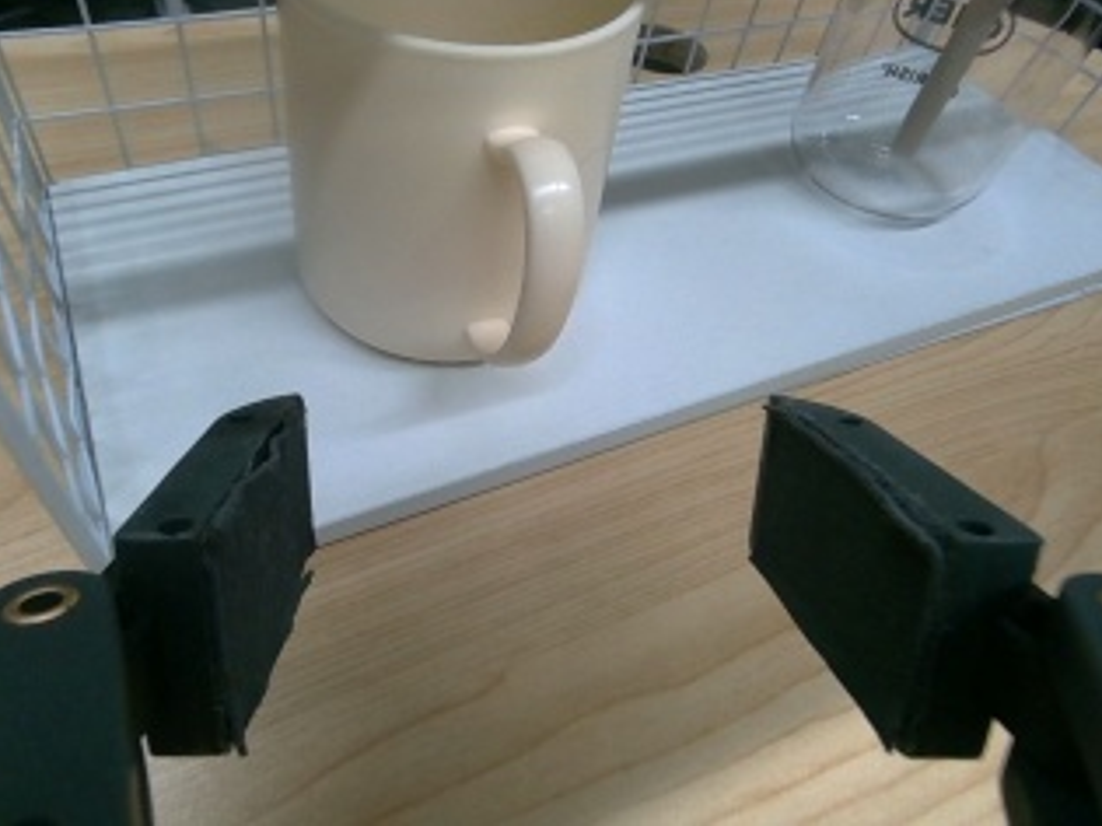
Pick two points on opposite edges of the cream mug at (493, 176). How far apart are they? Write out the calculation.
Real span ≈ 7.5 cm
Endpoints: (292, 176), (603, 176)
Span in pixels = 603 − 292 = 311 px
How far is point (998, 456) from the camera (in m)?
0.231
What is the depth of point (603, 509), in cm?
20.8
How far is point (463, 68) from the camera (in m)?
0.141
